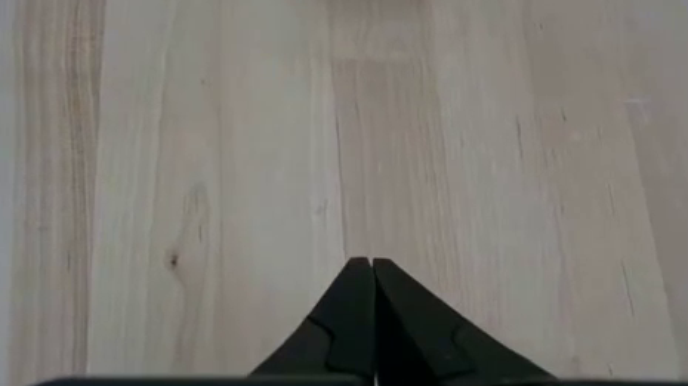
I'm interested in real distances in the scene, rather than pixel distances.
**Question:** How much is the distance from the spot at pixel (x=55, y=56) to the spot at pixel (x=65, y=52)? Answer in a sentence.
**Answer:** Measured point to point, the spot at pixel (x=55, y=56) and the spot at pixel (x=65, y=52) are 0.4 centimetres apart.

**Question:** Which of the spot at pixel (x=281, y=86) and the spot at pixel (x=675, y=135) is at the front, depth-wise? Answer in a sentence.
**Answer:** Between the spot at pixel (x=281, y=86) and the spot at pixel (x=675, y=135), the one closer to the camera is the spot at pixel (x=281, y=86).

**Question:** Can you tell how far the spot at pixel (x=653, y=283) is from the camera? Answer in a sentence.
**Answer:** The camera is separated from the spot at pixel (x=653, y=283) by 21.0 centimetres.

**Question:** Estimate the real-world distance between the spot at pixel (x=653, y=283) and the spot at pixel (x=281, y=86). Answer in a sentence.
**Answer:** distance from the spot at pixel (x=653, y=283) to the spot at pixel (x=281, y=86) is roughly 18.1 centimetres

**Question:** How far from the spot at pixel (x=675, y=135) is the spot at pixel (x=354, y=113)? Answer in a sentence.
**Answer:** distance from the spot at pixel (x=354, y=113) to the spot at pixel (x=675, y=135) is roughly 15.5 centimetres

